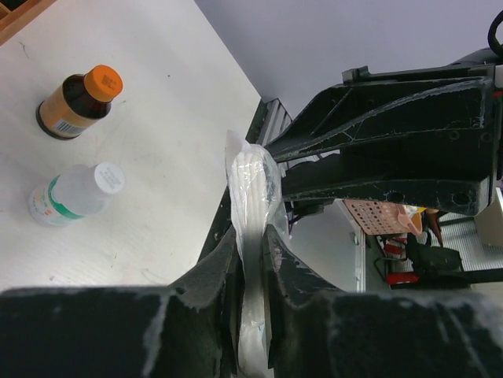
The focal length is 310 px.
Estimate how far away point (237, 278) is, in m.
0.093
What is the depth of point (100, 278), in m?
0.317
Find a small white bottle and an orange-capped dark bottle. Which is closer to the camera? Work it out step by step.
Small white bottle: pixel (82, 190), depth ≈ 24.3 cm
Orange-capped dark bottle: pixel (82, 98), depth ≈ 27.1 cm
Comparison: 24.3 < 27.1
Answer: small white bottle
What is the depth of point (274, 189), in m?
0.145
